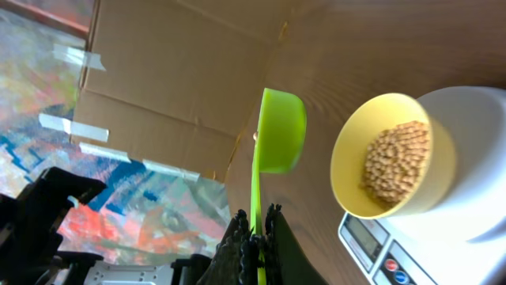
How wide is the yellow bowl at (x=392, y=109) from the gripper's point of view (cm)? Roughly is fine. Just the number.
11
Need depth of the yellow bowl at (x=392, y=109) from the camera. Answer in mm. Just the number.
252
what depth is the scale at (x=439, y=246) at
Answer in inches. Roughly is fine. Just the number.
9
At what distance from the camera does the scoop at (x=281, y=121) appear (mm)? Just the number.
119
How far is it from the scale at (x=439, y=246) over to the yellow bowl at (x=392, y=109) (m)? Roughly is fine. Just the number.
0.13
